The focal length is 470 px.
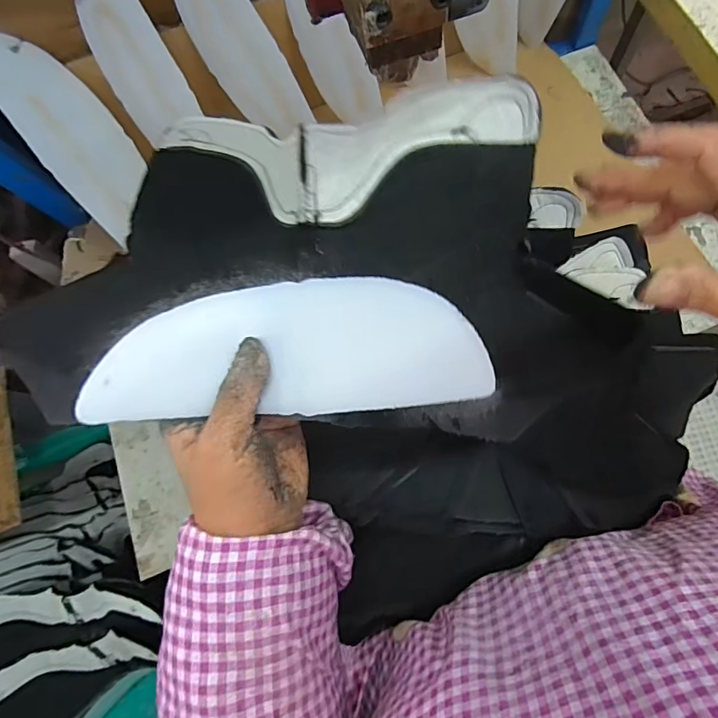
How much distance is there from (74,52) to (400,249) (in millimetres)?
384

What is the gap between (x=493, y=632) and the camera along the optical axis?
283mm

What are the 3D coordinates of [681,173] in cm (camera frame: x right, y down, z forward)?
(15.2, -8.7, 19.1)

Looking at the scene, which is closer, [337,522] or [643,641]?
[643,641]

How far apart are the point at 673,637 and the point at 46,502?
79.4 cm

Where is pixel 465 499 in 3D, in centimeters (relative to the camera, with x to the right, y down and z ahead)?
(7.8, 9.3, 33.3)

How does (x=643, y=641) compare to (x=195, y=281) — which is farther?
(x=195, y=281)

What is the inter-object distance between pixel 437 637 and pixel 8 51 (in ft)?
1.805

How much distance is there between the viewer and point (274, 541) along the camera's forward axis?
276 mm

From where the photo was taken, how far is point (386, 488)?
353 millimetres

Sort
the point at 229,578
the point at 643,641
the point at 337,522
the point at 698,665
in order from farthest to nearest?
the point at 337,522 > the point at 229,578 > the point at 643,641 > the point at 698,665

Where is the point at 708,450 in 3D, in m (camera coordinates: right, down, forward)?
(0.802, 0.203, 0.997)

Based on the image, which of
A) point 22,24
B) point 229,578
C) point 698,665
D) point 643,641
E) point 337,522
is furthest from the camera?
point 22,24

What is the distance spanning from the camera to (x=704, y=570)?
0.243 meters

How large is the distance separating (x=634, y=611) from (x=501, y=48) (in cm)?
53.4

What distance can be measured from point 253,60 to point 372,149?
0.276 metres

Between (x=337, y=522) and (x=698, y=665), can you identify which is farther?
(x=337, y=522)

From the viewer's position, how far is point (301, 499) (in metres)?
0.300

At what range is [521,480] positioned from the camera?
0.333 m

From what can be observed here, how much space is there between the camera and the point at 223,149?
315 mm

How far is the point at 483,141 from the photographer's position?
0.234 metres

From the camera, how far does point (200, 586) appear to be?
27.1cm

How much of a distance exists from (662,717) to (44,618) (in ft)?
2.118
